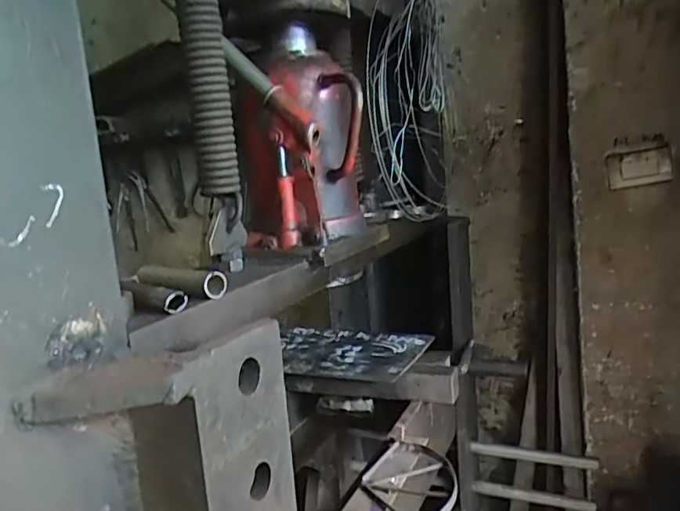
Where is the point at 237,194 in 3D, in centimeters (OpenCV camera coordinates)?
(-12.2, -7.3, 67.5)

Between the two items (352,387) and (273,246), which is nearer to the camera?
(273,246)

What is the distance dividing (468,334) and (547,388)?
1.423 ft

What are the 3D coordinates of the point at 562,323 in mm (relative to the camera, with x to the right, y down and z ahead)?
(503, 154, 1277)

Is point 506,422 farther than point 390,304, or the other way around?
point 506,422

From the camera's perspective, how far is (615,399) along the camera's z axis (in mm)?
1284

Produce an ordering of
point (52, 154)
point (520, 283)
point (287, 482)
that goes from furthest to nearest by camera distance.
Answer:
point (520, 283) → point (287, 482) → point (52, 154)

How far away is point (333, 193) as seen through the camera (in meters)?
0.77

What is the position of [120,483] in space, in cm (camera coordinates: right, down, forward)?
(-17.0, 17.6, 43.5)

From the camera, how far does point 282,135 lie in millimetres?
708

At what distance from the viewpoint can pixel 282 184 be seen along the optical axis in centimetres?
73.9

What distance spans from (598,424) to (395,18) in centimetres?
102.3

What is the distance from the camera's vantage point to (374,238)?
33.70 inches

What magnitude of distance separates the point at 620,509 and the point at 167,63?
4.421 feet

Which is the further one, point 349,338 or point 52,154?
point 349,338

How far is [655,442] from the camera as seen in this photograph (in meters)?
1.27

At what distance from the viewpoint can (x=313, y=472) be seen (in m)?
1.71

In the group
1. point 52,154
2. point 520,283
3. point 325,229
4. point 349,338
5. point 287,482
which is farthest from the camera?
point 520,283

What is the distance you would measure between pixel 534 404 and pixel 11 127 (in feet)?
4.82

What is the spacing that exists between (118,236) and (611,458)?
1431 millimetres

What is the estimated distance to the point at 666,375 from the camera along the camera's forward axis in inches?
49.58

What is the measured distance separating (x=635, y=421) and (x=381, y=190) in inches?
30.99

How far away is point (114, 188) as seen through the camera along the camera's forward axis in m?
1.62
